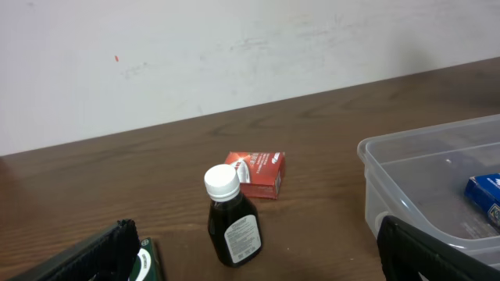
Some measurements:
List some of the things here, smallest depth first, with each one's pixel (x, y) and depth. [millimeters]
- dark bottle with white cap: [233, 227], 237 mm
- clear plastic container: [419, 177], 280 mm
- red box: [261, 175], 338 mm

